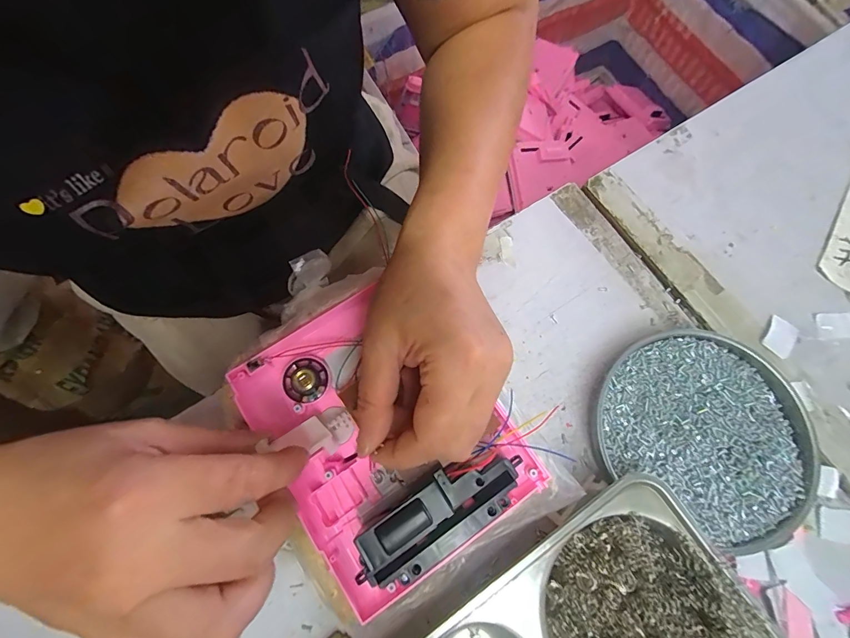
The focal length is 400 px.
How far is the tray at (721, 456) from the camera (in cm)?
26.8
